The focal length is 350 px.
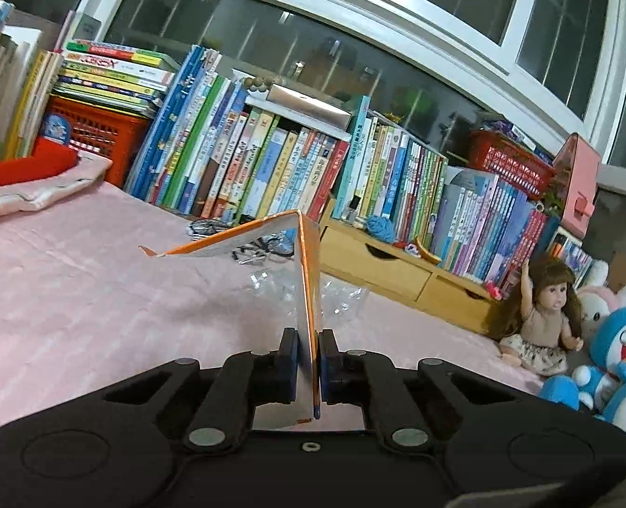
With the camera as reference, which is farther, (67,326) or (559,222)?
(559,222)

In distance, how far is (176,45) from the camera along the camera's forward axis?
2.480ft

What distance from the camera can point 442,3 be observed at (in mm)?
686

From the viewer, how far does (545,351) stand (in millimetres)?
582

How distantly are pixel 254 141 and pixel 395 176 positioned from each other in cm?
28.2

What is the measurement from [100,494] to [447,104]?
979 mm

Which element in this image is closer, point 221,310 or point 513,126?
point 221,310

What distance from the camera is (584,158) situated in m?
0.649

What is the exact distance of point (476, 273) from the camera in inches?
27.86

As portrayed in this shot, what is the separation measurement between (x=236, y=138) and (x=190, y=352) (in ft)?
1.419

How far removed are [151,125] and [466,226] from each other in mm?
631

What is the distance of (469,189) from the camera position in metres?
0.646

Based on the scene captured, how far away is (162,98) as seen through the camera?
52.2 cm

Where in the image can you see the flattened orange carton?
(308,286)

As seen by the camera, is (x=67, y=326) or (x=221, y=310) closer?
(x=67, y=326)

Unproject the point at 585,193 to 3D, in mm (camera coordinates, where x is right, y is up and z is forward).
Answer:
(676, 149, 657)

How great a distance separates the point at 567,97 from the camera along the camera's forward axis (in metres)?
0.809

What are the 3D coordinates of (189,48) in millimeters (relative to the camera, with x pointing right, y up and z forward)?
(-327, 545, 762)
